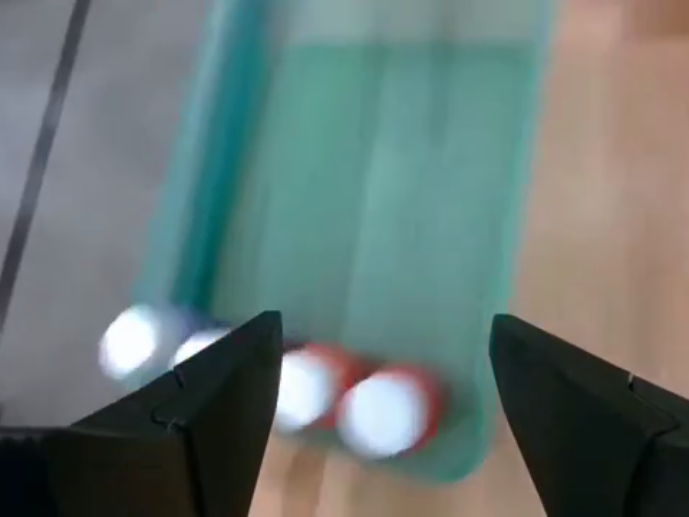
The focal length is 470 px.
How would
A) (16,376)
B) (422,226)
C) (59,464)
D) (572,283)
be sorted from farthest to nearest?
(16,376) > (422,226) > (572,283) > (59,464)

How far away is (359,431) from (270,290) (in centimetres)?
14.7

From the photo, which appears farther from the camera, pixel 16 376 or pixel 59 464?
pixel 16 376

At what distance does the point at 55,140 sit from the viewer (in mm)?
1570

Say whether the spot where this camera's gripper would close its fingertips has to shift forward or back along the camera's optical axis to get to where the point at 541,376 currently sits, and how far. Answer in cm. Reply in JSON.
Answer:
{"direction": "back", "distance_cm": 2.7}

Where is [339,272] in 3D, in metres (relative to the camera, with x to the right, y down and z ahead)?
(-0.003, 0.008, 0.283)

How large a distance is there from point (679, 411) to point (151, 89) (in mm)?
1673

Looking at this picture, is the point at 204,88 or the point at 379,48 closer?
the point at 204,88

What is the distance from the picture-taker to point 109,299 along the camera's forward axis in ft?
4.455

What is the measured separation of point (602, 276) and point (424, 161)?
0.118 m

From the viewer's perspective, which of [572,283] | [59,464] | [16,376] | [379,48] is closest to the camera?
[59,464]

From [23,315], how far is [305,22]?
1516 mm

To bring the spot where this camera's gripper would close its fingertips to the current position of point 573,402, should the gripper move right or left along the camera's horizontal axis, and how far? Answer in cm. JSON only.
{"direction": "right", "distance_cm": 2.5}

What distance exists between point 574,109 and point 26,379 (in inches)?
63.71

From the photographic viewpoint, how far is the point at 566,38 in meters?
0.273

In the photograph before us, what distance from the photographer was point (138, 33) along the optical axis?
156.3 centimetres

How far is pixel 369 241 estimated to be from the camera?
28.1 centimetres

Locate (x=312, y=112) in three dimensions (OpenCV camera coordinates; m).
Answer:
(-0.021, -0.097, 0.311)

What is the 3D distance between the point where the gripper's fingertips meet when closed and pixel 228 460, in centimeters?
4.9

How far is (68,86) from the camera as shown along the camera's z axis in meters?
1.609

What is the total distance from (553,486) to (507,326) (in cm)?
3.1

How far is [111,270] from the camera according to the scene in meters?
1.380

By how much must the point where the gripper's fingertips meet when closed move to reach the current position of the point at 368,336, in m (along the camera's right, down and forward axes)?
(0.003, 0.025, 0.160)

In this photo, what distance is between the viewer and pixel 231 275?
11.85 inches

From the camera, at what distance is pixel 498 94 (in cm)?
27.8

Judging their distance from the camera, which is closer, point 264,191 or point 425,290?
point 425,290

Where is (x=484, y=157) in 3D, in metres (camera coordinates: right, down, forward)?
(0.082, -0.059, 0.272)
